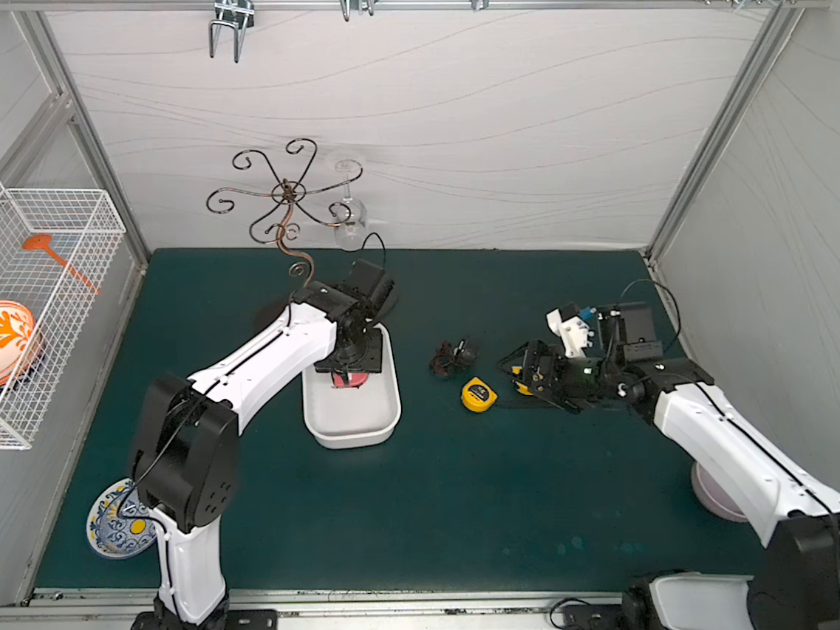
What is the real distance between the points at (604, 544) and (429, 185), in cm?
73.3
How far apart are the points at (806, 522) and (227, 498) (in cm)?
49.9
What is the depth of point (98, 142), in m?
1.024
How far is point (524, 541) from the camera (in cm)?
83.8
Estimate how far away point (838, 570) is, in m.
0.415
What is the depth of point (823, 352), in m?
0.807
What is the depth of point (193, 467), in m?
0.485
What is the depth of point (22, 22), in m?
0.838
